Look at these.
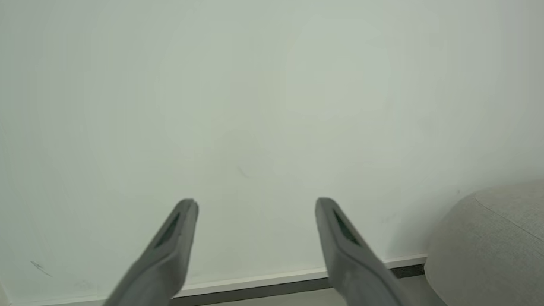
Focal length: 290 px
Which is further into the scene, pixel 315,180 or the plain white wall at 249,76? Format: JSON {"result": "pixel 315,180"}
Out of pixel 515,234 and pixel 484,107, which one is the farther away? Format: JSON {"result": "pixel 484,107"}
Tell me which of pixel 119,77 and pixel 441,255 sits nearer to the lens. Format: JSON {"result": "pixel 119,77"}
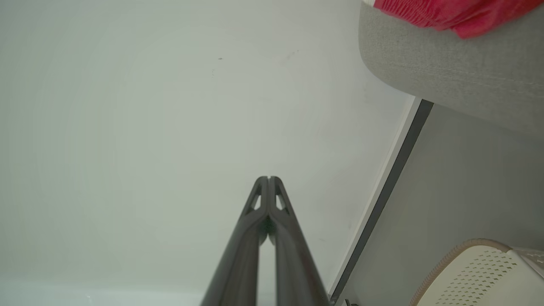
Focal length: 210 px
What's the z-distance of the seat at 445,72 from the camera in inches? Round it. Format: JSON {"result_in": 8}
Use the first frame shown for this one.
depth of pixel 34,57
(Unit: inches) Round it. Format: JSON {"result_in": 19}
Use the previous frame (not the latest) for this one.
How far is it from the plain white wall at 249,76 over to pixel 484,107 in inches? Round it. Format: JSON {"result_in": 21}
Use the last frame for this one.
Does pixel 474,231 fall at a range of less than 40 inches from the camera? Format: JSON {"result": true}
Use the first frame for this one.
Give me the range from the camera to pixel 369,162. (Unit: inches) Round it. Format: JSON {"result_in": 27}
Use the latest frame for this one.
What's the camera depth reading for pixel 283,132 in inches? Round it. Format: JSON {"result_in": 23}
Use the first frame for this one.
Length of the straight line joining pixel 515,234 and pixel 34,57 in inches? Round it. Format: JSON {"result_in": 34}
